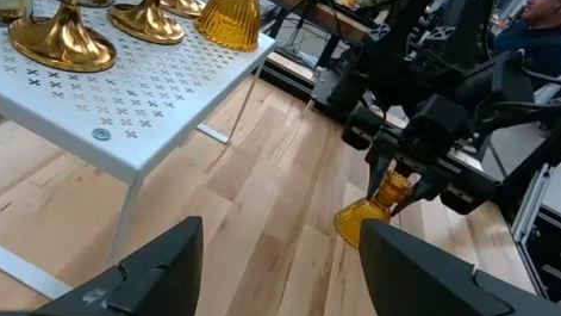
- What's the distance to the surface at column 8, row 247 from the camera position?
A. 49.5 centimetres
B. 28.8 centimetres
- B
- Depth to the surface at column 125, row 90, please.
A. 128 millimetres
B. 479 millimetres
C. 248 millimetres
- C
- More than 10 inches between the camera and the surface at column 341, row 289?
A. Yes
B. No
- A
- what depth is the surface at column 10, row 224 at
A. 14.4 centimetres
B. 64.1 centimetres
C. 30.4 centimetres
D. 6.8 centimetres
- C
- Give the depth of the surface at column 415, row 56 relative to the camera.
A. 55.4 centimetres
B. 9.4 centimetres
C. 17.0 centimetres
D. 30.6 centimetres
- A
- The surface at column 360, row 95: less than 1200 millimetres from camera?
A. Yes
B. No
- A
